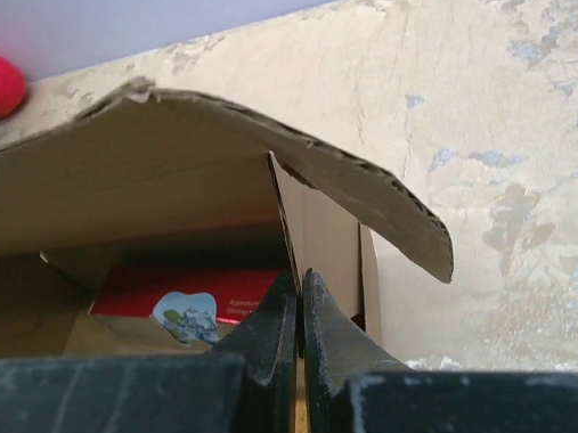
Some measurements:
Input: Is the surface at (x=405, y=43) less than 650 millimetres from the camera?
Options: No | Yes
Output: Yes
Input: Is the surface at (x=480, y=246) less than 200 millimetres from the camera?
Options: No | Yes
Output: No
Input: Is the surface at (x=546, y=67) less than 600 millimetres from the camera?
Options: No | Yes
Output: Yes
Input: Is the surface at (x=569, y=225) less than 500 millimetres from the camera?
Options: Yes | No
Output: Yes
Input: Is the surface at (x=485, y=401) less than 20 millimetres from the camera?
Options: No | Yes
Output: No
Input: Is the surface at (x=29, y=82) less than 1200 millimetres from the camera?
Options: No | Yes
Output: Yes
